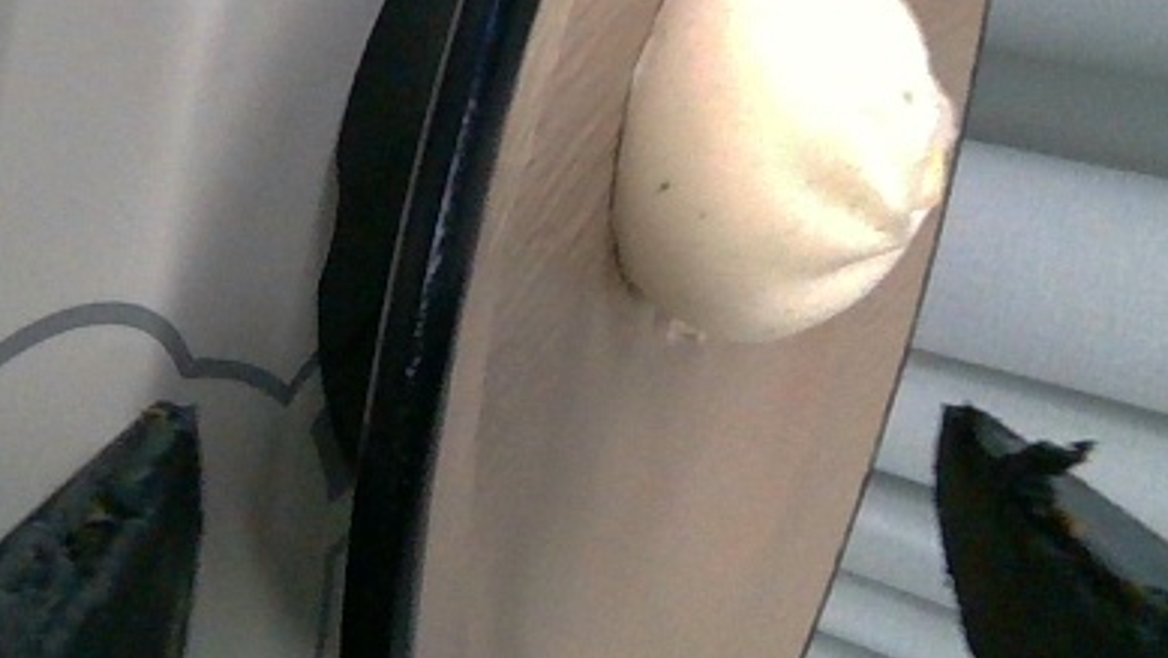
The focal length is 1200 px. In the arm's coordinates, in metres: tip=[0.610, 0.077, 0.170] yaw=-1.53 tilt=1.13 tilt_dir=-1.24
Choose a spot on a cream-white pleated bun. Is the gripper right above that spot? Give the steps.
Cream-white pleated bun: at (788, 121)
Spot straight below the gripper: (115, 338)
Gap right in the picture ≈ 0.063 m
Gap up in the picture ≈ 0.016 m
Picture right, in the arm's axes = (cos(yaw), sin(yaw)) = (cos(-1.53), sin(-1.53)) = (0.041, -0.999)
Picture up, in the arm's axes = (-sin(yaw), cos(yaw)) = (0.999, 0.041)
Move = gap right × picture right + gap up × picture up = 0.063 × (0.041, -0.999) + 0.016 × (0.999, 0.041) = (0.019, -0.062) m
Goal = tip + move = (0.610, 0.077) + (0.019, -0.062) = (0.629, 0.015) m
Distance to move = √(0.019² + (-0.062)²) = 0.065 m
Lined up (within 0.02 m)? 0.065 ≥ 0.02, so no
